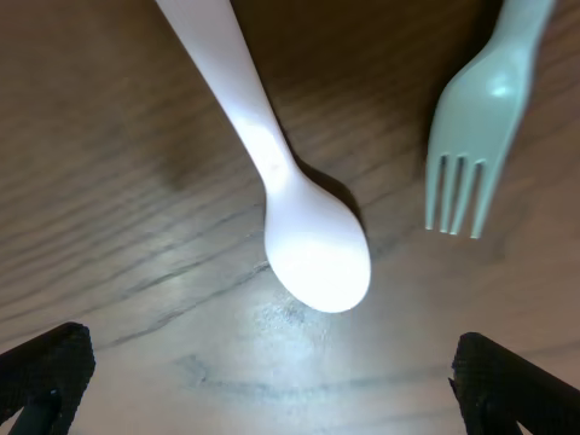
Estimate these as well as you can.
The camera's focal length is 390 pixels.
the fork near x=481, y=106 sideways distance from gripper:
right: 6.4 centimetres
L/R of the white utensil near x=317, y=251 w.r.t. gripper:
right
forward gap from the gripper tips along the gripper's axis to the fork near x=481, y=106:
5.0 centimetres
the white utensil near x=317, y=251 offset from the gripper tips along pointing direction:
4.8 centimetres
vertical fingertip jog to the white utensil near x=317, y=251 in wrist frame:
up: 0.3 centimetres
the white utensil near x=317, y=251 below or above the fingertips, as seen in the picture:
above
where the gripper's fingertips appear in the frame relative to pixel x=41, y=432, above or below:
above
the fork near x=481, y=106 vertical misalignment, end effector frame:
up: 5.2 centimetres
